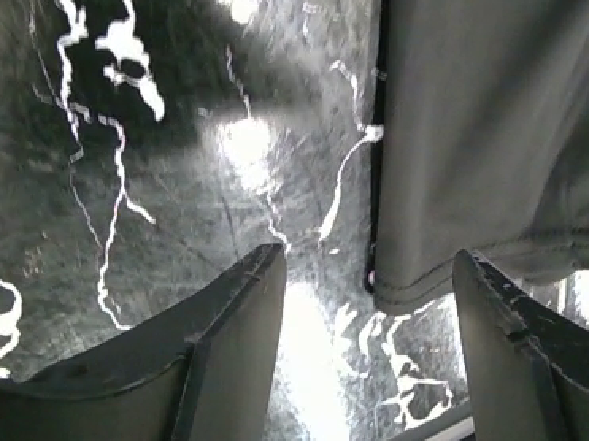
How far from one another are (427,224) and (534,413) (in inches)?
5.79

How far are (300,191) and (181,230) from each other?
3.8 cm

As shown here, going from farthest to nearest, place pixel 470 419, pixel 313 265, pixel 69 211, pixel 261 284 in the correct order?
pixel 470 419 → pixel 313 265 → pixel 69 211 → pixel 261 284

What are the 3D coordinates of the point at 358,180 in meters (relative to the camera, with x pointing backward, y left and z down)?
(-0.202, -0.021, -0.013)

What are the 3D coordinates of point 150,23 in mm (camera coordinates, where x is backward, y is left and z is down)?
(-158, 36, -50)

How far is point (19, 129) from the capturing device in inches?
6.32

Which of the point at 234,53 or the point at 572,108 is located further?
the point at 572,108

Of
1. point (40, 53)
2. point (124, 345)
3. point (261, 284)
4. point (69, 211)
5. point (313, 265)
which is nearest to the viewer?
point (124, 345)

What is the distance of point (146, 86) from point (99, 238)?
0.046 m

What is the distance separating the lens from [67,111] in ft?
0.531

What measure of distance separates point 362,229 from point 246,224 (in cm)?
4.1

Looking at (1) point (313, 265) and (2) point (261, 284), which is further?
(1) point (313, 265)

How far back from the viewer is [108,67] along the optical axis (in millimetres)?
160

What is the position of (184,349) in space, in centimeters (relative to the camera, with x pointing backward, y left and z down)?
(-8.8, 1.5, 1.7)

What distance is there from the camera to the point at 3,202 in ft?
0.552

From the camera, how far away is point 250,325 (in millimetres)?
110

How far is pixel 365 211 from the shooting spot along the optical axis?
0.687 feet

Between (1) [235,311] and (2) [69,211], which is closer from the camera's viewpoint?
(1) [235,311]

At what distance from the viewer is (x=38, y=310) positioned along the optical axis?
187mm

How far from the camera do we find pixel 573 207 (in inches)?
9.42

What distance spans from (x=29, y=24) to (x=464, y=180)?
0.143m

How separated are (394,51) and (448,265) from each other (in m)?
0.090

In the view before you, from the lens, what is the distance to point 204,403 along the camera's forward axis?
0.084 metres
